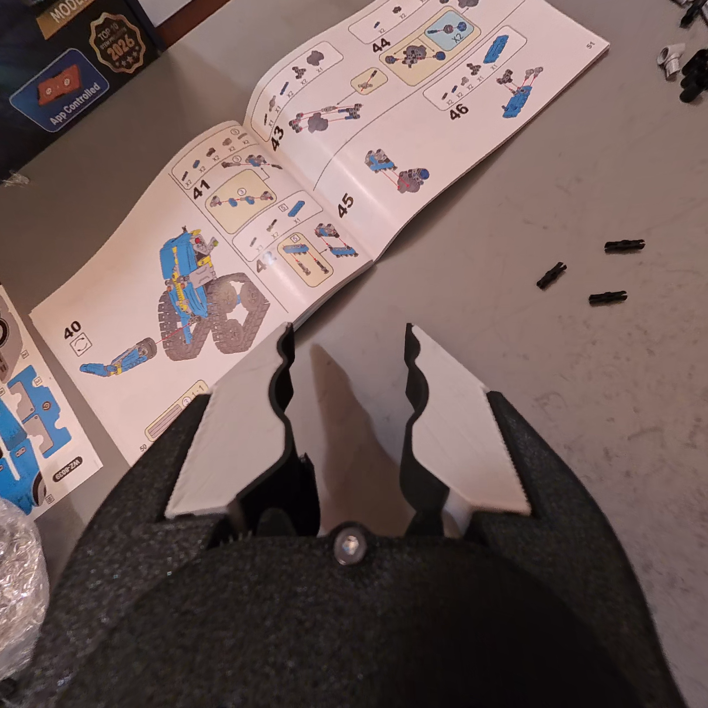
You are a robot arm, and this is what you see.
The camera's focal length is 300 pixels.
Q: camera to the sticker sheet at pixel <30, 421> distance pls
[meters] No need to be exact. Tell me briefly.
A: It's 0.19 m away.
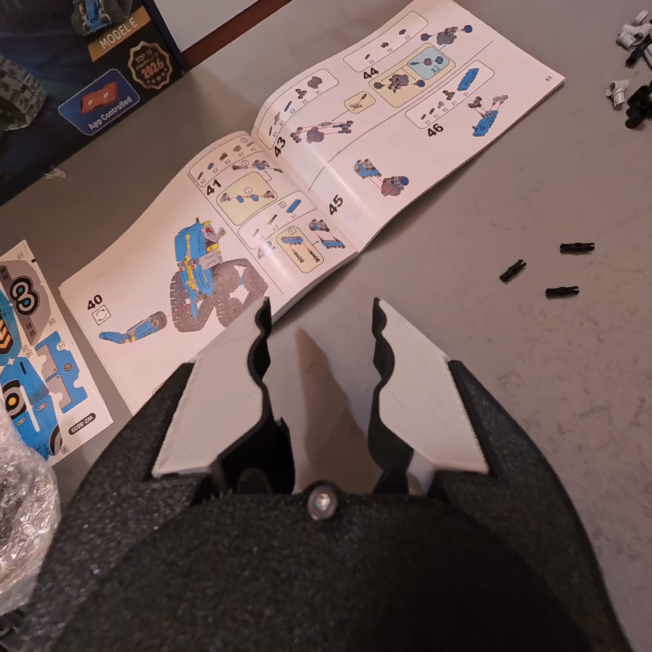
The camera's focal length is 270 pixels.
Q: camera to the spot at <486, 588> distance pls
[meters] No need to be exact. Tell me briefly.
A: It's 0.04 m away.
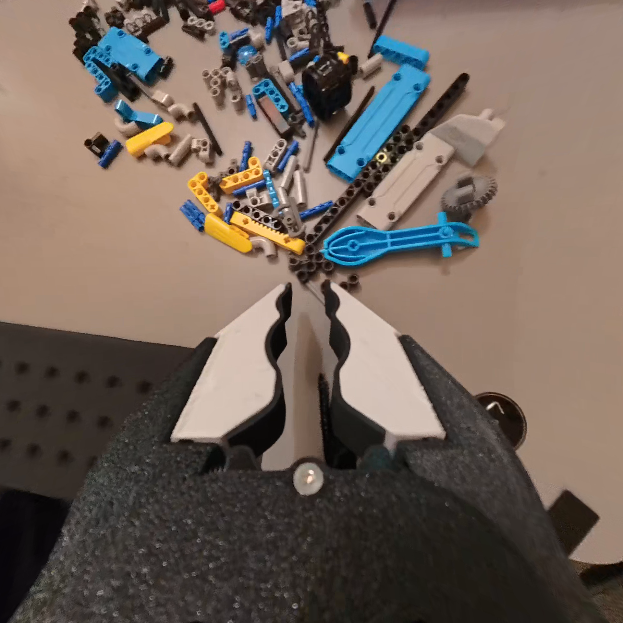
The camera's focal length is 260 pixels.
Q: camera to the blue panel at pixel <381, 124> distance pls
[meters] No need to be exact. Tell me briefly.
A: It's 0.18 m away.
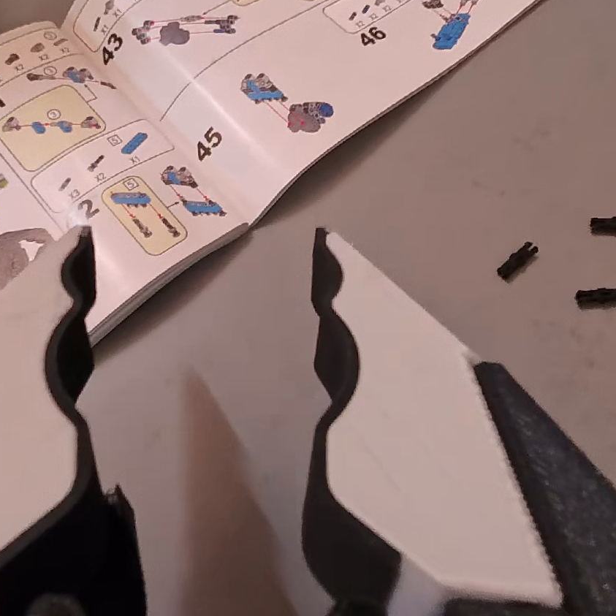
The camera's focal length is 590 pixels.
Q: camera to the spot at <442, 293> distance pls
[meters] No need to be exact. Tell me briefly.
A: It's 0.22 m away.
